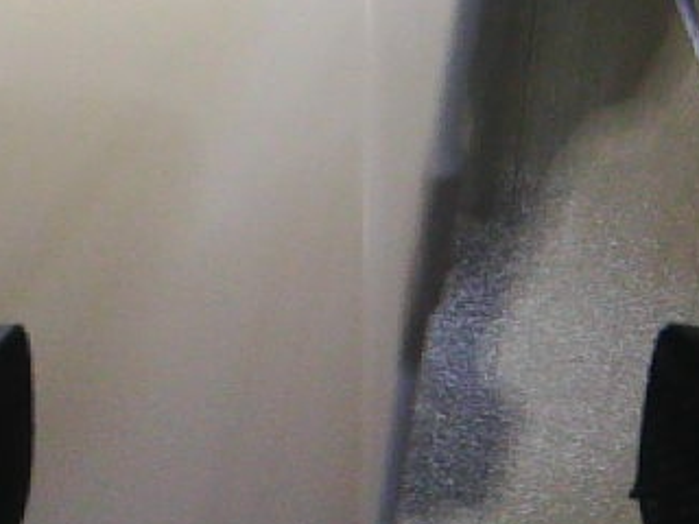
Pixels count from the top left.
Of the surface at [204, 55] and the surface at [12, 474], the camera is farther from the surface at [204, 55].
The surface at [12, 474] lies at a distance from the surface at [40, 167] of about 7.3 in.
distance from the surface at [577, 370] to the surface at [276, 426] is roughly 20.7 in
The z-distance from the camera to the surface at [577, 370] is 27.8 in.
